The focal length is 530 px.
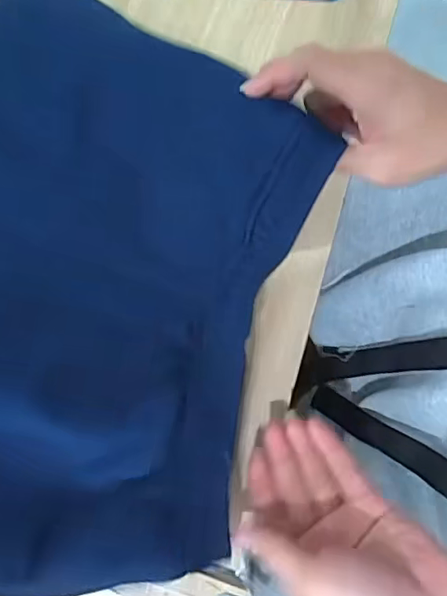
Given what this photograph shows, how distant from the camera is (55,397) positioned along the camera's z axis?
37.2 centimetres

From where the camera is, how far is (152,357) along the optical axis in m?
0.392

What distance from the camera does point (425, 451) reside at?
42.0cm

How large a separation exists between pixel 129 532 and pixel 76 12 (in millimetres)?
416

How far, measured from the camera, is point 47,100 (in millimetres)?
407

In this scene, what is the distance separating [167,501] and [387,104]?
0.304 meters

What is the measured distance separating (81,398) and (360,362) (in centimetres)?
25.3

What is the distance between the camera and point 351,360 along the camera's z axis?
0.505 meters

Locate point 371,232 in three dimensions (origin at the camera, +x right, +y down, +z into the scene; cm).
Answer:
(14.4, -6.6, 51.8)

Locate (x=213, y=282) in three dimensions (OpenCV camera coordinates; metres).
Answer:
(-0.008, -0.014, 0.400)

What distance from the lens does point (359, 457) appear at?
0.474m

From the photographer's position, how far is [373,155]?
358 millimetres

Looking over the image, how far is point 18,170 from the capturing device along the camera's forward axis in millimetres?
394

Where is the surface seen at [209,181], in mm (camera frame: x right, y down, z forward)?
(-12, -92, 401)

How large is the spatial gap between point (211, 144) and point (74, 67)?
136mm

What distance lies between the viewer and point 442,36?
4.921ft

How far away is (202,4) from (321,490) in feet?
1.491

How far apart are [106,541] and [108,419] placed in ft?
0.263
